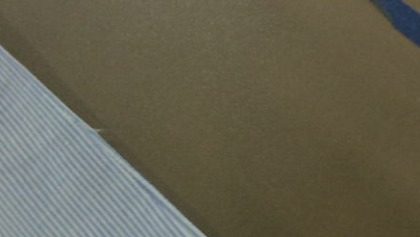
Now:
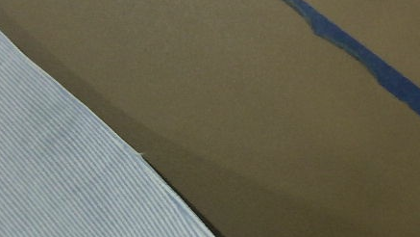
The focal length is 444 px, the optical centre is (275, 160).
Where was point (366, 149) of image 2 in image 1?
[376, 108]
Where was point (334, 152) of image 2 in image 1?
[335, 112]
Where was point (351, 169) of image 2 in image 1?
[356, 132]
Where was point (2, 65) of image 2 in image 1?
out of view
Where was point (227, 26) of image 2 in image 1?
out of view
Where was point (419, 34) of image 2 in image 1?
out of view
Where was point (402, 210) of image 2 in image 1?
out of view
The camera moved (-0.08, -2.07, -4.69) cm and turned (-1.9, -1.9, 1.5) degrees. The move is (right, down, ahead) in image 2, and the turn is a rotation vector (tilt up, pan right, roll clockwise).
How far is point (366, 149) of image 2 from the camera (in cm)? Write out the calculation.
Match in image 1: (376, 108)
Lens distortion: small
Without the rotation = (376, 108) rotated by (1.9, 1.9, -1.5) degrees = (390, 90)
Parallax in y = 90 - 149 = -59 px
Pixels from centre = 90 - 160 = -70 px
Depth = (focal length · move down - pixels from centre · move ahead) / parallax = (444 · (-2.07) - (-70) · (-4.69)) / (-59) = (-919.08 - 328.3) / (-59) = -1247.38 / (-59) = 21.1 cm
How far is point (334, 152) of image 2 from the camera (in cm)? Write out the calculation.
Match in image 1: (335, 112)
Lens distortion: small
Without the rotation = (335, 112) rotated by (1.9, 1.9, -1.5) degrees = (349, 95)
Parallax in y = 95 - 152 = -57 px
Pixels from centre = 95 - 160 = -65 px
Depth = (focal length · move down - pixels from centre · move ahead) / parallax = (444 · (-2.07) - (-65) · (-4.69)) / (-57) = (-919.08 - 304.85) / (-57) = -1223.93 / (-57) = 21.5 cm
